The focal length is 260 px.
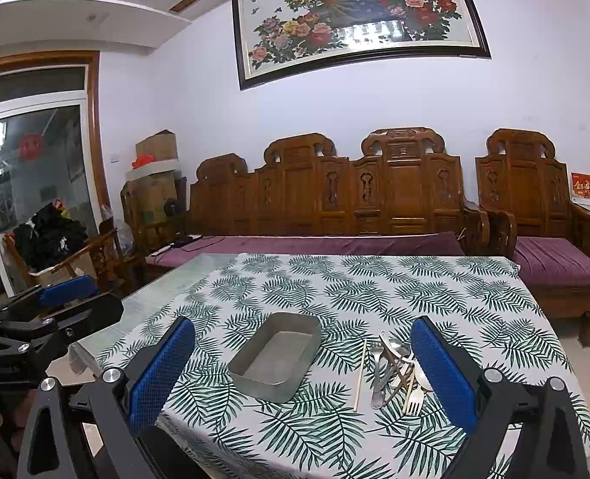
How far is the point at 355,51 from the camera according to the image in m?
1.385

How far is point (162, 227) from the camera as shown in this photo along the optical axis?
77.74 inches

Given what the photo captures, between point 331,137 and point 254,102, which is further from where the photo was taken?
point 254,102

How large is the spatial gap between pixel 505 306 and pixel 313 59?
70.43 inches

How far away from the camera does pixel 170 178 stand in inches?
84.55

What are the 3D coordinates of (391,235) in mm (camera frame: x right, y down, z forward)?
(576, -26, 1512)

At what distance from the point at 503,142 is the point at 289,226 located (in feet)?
5.033

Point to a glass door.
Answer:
[26, 180]

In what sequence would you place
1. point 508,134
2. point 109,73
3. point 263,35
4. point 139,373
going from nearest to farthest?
point 139,373
point 508,134
point 263,35
point 109,73

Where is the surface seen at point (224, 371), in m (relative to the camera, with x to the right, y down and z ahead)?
(-0.149, 0.271, 0.484)

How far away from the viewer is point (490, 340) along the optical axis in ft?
1.357

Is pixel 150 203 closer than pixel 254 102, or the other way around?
pixel 254 102

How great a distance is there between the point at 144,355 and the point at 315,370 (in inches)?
17.31

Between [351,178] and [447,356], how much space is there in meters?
1.618

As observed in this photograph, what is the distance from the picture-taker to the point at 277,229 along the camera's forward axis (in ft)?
6.082

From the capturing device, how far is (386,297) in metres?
0.672

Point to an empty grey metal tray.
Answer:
[277,356]

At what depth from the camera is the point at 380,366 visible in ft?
1.449

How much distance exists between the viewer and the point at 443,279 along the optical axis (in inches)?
27.59
